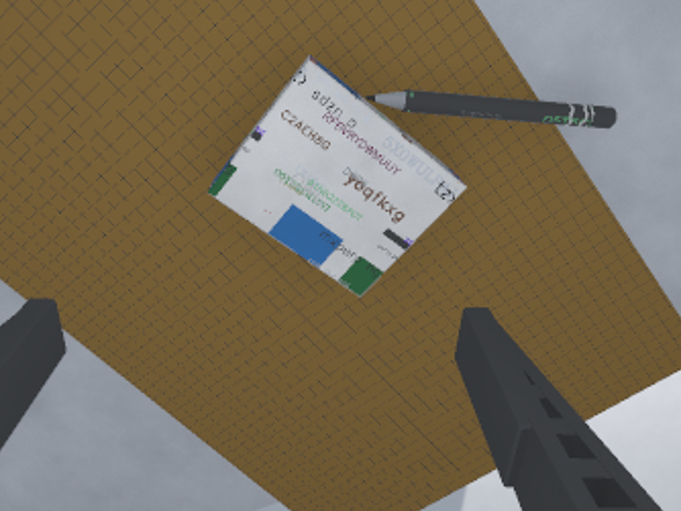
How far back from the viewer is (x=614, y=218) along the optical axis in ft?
0.876

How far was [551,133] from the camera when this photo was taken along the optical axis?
0.241m

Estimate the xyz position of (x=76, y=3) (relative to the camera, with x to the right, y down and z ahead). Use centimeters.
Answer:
(-11.9, -11.4, 19.7)

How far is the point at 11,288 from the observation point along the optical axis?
0.268 m

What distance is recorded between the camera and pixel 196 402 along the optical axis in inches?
12.45

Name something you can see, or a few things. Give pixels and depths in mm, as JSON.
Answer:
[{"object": "pen", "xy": [498, 108], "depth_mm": 222}, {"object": "box", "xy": [335, 180], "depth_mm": 225}]

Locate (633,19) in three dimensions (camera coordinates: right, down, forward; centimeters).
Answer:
(13.6, -11.1, 21.8)

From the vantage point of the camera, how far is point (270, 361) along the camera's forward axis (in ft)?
0.995

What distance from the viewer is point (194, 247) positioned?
0.858 ft

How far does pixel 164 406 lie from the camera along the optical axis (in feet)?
1.039

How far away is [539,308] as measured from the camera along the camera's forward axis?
29.4 cm
